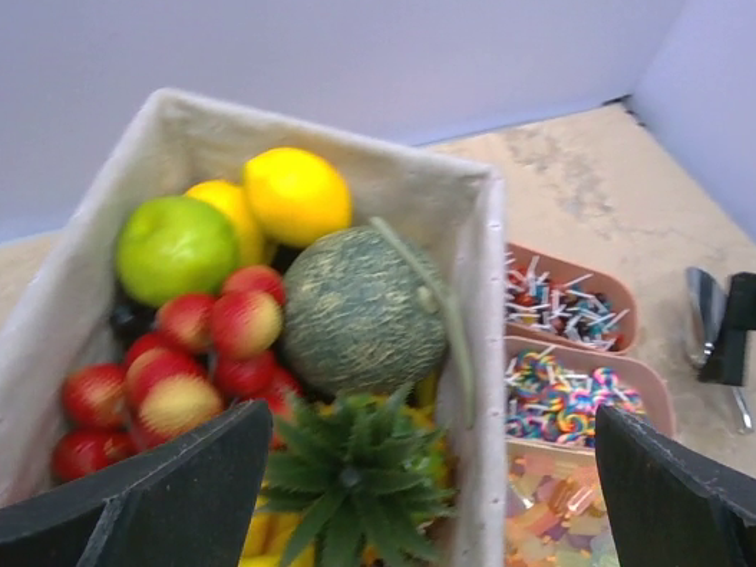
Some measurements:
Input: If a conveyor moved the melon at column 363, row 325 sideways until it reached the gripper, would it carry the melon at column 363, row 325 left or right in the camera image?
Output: right
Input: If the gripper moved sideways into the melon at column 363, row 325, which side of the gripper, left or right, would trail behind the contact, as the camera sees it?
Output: right
